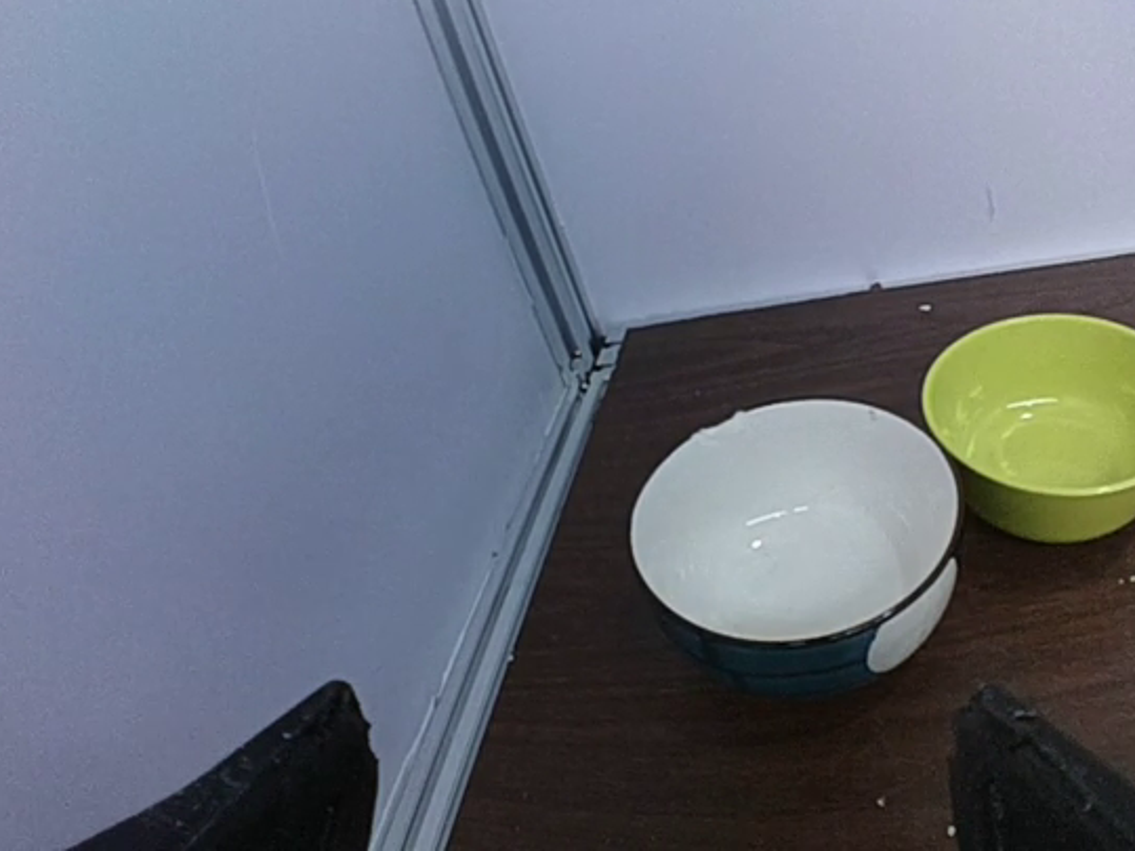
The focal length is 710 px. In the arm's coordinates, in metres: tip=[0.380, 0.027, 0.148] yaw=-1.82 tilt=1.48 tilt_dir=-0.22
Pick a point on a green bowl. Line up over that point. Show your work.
Green bowl: pixel (1064, 414)
Spot straight below the gripper: below the picture
Offset right in the picture ≈ 0.157 m
Offset up in the picture ≈ 0.182 m
Picture right, in the arm's axes = (cos(yaw), sin(yaw)) = (cos(-1.82), sin(-1.82)) = (-0.247, -0.969)
Picture up, in the arm's axes = (-sin(yaw), cos(yaw)) = (0.969, -0.247)
Move = offset right × picture right + offset up × picture up = 0.157 × (-0.247, -0.969) + 0.182 × (0.969, -0.247) = (0.138, -0.197) m
New position = tip + move = (0.380, 0.027) + (0.138, -0.197) = (0.518, -0.170) m
Distance to move = √(0.138² + (-0.197)²) = 0.241 m
Lined up before the move (within 0.02 m)? 0.241 ≥ 0.02, so no
